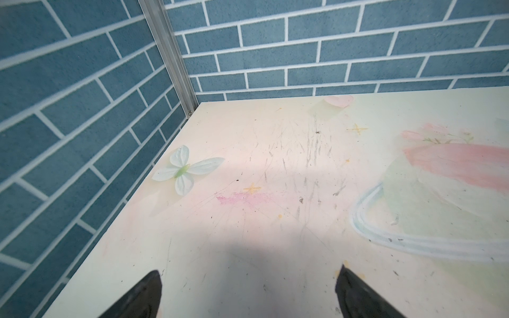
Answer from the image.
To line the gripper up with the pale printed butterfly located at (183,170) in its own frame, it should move 11 centimeters to the left and 5 centimeters down.
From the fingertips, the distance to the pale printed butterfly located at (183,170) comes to 22 centimeters.
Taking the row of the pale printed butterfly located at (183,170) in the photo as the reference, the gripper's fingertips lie below it.
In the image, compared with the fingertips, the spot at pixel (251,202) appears higher.
